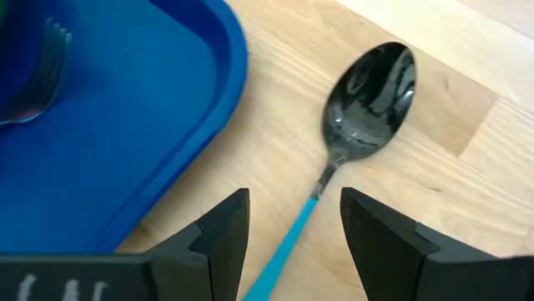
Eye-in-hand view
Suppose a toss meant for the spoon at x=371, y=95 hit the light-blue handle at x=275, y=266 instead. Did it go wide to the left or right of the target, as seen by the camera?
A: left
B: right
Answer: A: left
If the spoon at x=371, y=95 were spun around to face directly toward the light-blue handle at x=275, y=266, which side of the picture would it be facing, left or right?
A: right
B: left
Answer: B: left
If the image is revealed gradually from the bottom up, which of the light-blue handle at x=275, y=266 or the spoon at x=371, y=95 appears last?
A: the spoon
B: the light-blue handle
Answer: A: the spoon
